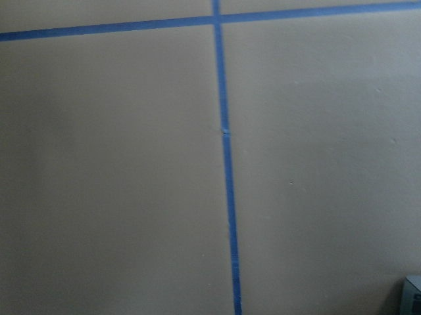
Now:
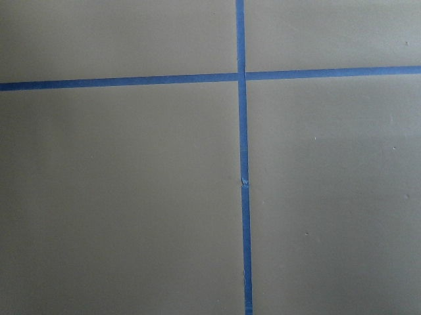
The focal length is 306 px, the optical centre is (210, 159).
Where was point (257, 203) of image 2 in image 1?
[239, 153]
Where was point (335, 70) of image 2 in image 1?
[314, 10]
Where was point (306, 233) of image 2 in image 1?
[291, 182]
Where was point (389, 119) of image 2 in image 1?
[372, 59]
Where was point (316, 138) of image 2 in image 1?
[297, 82]
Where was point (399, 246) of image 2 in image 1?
[386, 191]
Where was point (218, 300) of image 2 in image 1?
[203, 256]
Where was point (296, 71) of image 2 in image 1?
[273, 12]
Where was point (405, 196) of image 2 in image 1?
[391, 139]
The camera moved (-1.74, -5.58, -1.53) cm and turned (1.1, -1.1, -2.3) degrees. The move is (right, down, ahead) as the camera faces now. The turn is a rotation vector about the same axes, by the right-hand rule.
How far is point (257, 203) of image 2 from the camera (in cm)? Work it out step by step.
In image 1: (239, 153)
Lens distortion: small
With the camera's turn undone = (239, 153) rotated by (-1.1, 1.1, 2.3) degrees = (245, 160)
Shift in y = 160 - 203 = -43 px
Pixels from centre = 160 - 159 = 1 px
Depth = (focal length * move down - pixels from centre * move ahead) / shift = (306 * (-5.58) - 1 * (-1.53)) / (-43) = (-1707.48 - (-1.53)) / (-43) = -1705.95 / (-43) = 39.7 cm
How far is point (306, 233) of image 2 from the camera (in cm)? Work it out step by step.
In image 1: (291, 182)
Lens distortion: small
With the camera's turn undone = (291, 182) rotated by (-1.1, 1.1, 2.3) degrees = (296, 191)
Shift in y = 191 - 233 = -42 px
Pixels from centre = 191 - 159 = 32 px
Depth = (focal length * move down - pixels from centre * move ahead) / shift = (306 * (-5.58) - 32 * (-1.53)) / (-42) = (-1707.48 - (-48.96)) / (-42) = -1658.52 / (-42) = 39.5 cm
